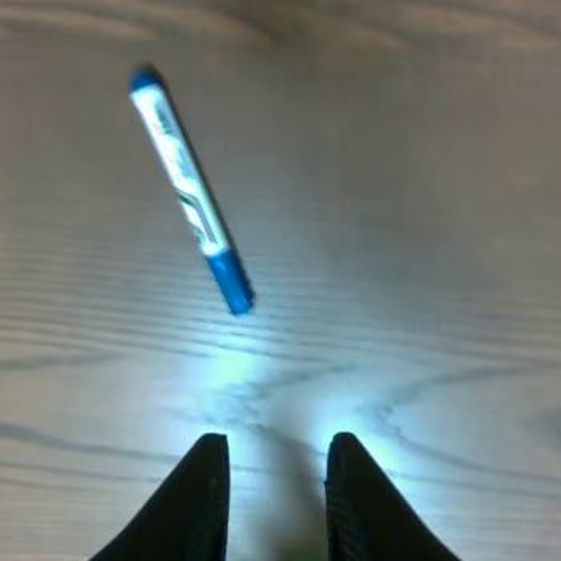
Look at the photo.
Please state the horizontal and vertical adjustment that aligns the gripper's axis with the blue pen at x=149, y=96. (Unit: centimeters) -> Left by 6.3 centimetres; up by 3.8 centimetres.
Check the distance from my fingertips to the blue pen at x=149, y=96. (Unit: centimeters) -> 22.3 centimetres.
